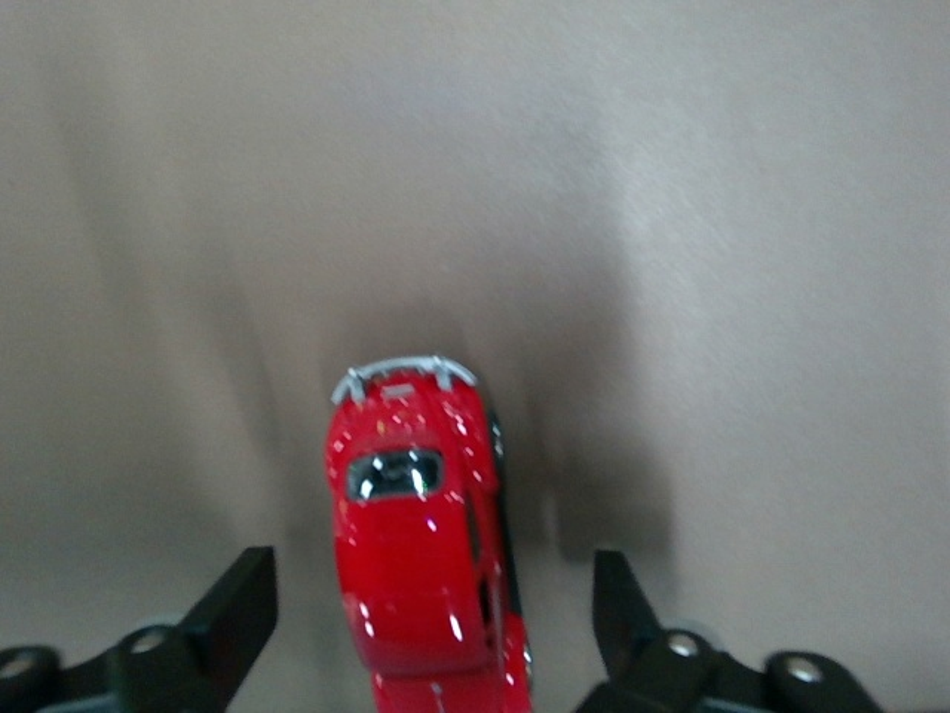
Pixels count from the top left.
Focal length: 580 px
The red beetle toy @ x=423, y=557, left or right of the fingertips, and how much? Left by 2 mm.
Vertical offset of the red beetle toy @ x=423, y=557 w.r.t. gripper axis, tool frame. Up by 19 mm.
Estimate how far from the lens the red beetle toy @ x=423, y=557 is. 128 mm.
